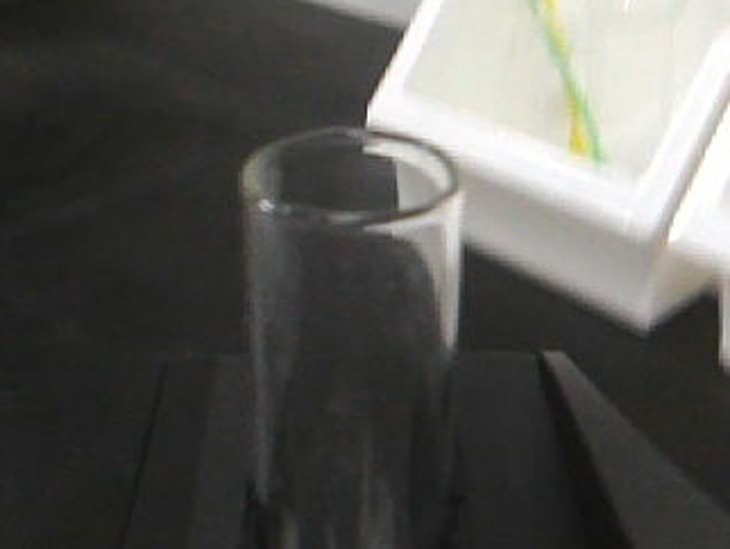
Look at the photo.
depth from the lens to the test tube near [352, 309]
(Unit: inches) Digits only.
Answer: 3.8
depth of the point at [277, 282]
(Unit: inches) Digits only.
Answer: 3.9
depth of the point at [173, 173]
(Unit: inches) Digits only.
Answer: 25.3
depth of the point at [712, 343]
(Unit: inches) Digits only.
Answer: 17.8
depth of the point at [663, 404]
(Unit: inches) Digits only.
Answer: 16.8
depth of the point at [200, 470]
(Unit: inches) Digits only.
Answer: 3.8
